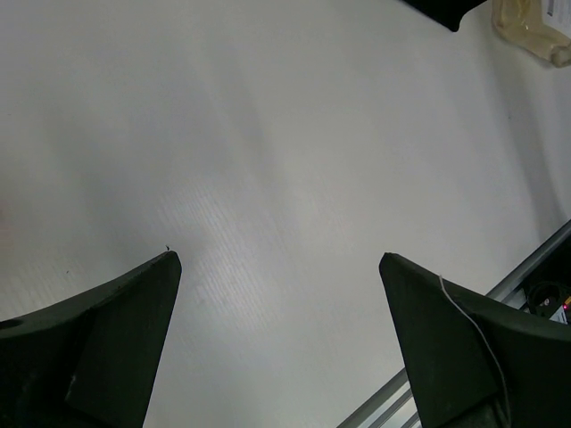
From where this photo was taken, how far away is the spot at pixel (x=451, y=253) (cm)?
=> 40.5 cm.
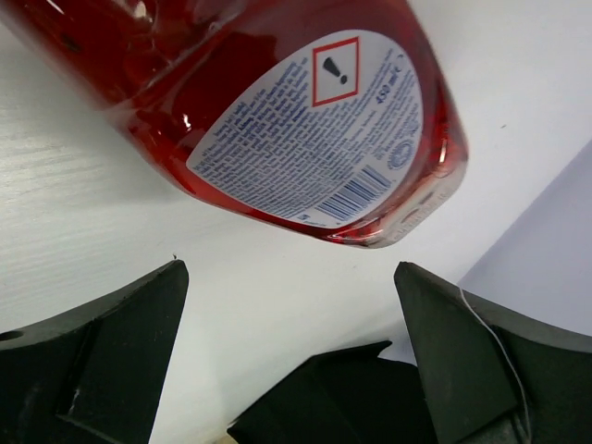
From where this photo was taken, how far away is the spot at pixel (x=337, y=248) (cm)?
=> 28.3 cm.
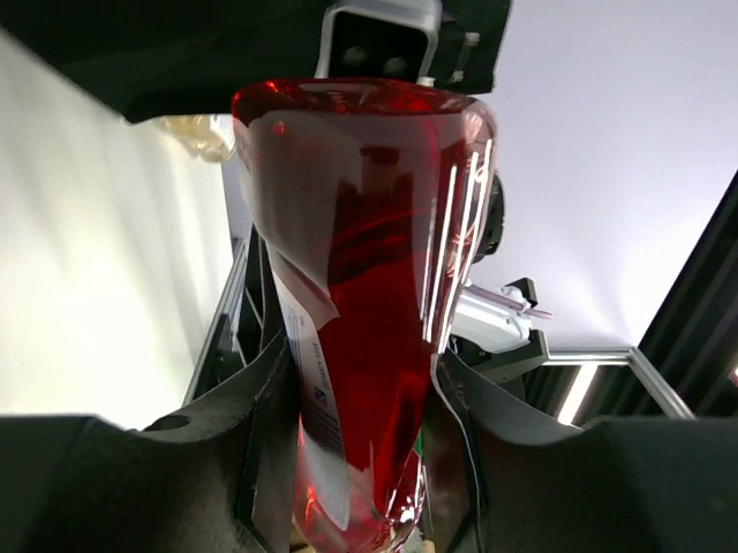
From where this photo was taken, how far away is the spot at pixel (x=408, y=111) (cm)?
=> 8.4 cm.
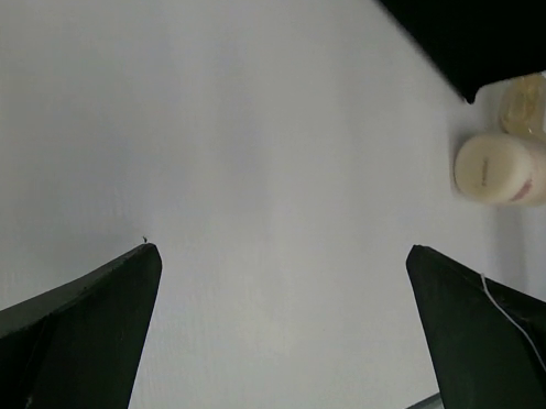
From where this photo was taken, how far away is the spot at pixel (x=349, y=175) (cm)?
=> 39.1 cm.
